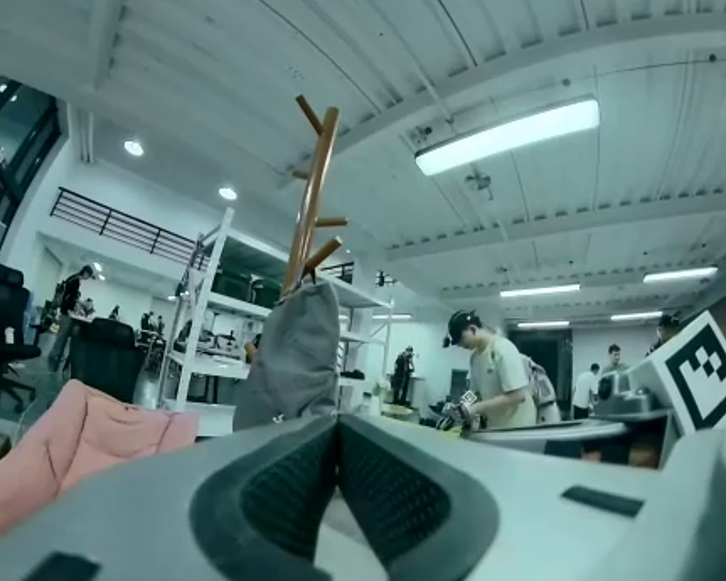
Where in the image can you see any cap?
column 293, row 354
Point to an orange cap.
I can't answer that: there isn't an orange cap in the photo.
